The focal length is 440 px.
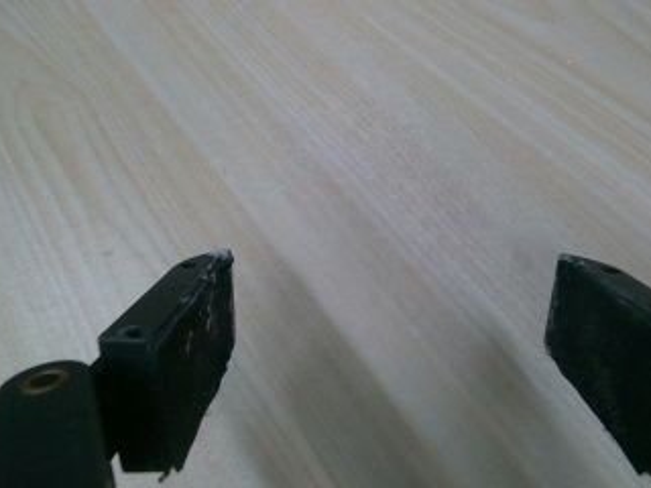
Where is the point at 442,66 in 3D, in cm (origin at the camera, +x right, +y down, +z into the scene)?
(4.2, -6.4, 15.7)

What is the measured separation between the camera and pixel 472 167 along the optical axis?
0.141 metres

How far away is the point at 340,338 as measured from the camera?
0.409 ft

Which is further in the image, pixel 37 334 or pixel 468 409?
pixel 37 334

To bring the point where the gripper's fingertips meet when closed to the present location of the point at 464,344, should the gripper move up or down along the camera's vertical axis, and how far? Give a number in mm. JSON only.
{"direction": "down", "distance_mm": 21}

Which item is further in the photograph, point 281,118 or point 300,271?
point 281,118

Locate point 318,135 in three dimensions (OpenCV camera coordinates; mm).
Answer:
(-2, -37, 151)

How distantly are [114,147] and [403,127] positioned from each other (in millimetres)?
101

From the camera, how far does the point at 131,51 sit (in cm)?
17.4

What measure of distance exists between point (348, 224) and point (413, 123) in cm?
4.3

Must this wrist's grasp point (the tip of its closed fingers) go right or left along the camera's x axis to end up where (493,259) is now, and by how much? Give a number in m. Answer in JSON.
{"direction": "right", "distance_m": 0.035}

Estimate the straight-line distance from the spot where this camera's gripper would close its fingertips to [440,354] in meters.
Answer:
0.031

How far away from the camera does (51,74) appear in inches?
6.84

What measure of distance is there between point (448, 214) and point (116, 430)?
0.104 metres

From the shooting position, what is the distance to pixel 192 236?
0.464ft

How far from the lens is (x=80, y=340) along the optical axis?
0.434 feet

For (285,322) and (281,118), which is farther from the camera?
(281,118)

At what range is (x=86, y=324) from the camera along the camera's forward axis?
0.440ft

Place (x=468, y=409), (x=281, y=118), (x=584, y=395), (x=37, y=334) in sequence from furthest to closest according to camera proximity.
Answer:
(x=281, y=118) → (x=37, y=334) → (x=468, y=409) → (x=584, y=395)

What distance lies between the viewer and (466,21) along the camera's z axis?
6.45 inches

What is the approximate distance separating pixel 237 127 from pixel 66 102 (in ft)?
0.220

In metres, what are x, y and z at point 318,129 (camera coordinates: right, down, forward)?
(-0.002, -0.039, 0.152)

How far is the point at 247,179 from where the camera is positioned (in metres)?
0.147

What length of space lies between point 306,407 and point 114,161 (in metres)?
0.105

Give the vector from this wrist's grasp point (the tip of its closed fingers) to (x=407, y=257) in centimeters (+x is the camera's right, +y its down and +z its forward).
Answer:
(1.0, -0.2, 2.0)

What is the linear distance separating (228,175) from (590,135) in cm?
12.0

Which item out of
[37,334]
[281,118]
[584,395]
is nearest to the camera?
[584,395]
